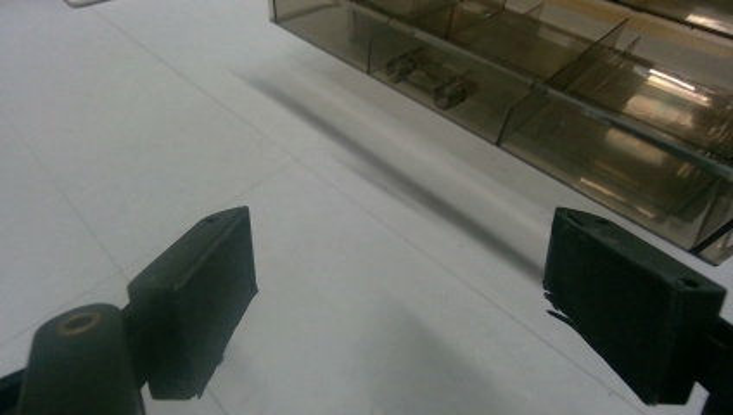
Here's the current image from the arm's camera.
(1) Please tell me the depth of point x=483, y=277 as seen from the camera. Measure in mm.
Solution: 159 millimetres
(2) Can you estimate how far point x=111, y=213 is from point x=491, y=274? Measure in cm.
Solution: 17 centimetres
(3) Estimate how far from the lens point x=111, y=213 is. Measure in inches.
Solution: 7 inches
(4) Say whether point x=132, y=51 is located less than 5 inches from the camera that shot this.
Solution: no
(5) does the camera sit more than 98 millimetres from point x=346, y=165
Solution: yes
